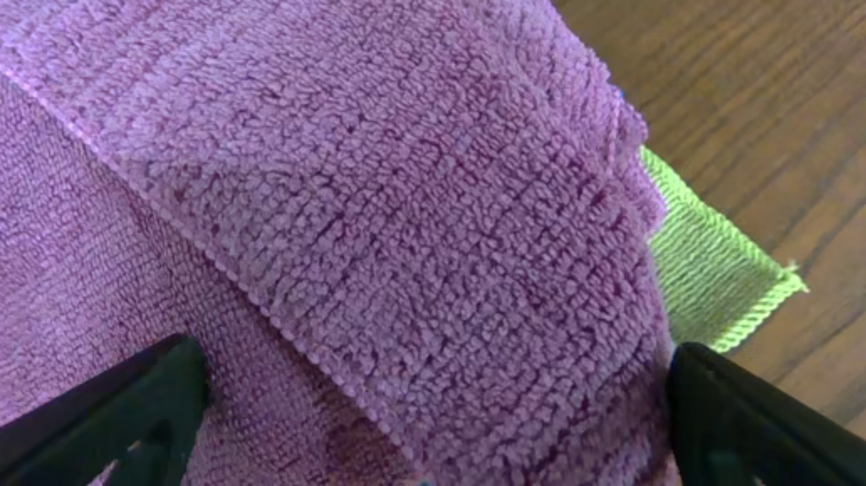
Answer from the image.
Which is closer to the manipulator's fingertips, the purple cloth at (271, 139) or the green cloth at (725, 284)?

The purple cloth.

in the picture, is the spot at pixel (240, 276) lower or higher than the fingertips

Higher.

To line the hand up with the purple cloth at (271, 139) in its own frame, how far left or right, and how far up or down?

Left 2.8 cm, then up 3.8 cm.

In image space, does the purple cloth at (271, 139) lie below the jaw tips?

No.

